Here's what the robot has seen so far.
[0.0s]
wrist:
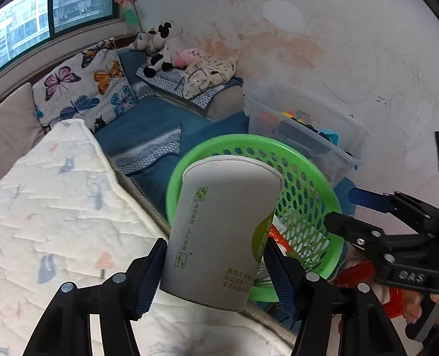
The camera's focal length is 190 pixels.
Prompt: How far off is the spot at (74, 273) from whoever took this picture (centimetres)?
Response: 15.4 centimetres

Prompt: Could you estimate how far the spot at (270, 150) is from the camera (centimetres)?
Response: 34.5 centimetres

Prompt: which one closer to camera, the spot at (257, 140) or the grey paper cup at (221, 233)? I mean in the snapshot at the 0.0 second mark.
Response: the grey paper cup at (221, 233)

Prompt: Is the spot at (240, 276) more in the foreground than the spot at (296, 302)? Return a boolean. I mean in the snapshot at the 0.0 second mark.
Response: false

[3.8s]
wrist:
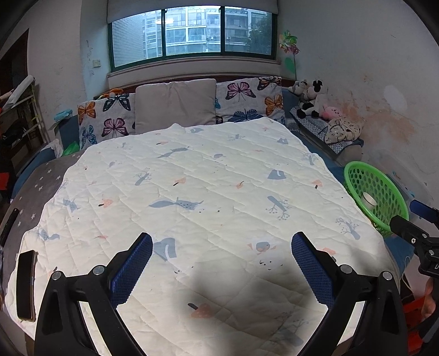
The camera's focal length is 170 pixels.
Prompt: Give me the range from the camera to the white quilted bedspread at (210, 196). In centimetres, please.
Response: 33.1 centimetres

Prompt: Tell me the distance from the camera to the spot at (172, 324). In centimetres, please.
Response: 15.0 centimetres

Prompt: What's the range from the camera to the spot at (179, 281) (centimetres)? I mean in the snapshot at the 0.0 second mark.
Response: 8.3 centimetres

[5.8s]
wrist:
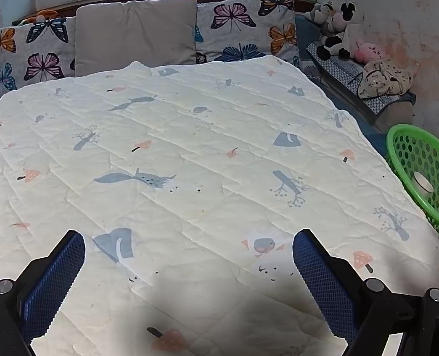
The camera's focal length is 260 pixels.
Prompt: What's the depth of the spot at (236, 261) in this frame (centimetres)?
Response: 24.3 centimetres

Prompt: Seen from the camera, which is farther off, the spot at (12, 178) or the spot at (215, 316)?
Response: the spot at (12, 178)

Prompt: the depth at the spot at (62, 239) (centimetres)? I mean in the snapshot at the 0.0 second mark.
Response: 17.8 centimetres

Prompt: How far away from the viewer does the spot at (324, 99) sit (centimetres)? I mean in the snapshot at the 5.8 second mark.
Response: 50.0 centimetres

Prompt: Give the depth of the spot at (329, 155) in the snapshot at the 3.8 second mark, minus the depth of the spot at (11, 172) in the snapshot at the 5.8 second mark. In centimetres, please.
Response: 74.4 centimetres

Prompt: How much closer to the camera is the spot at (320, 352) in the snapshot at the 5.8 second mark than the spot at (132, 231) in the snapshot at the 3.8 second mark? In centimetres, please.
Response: 8.8 centimetres

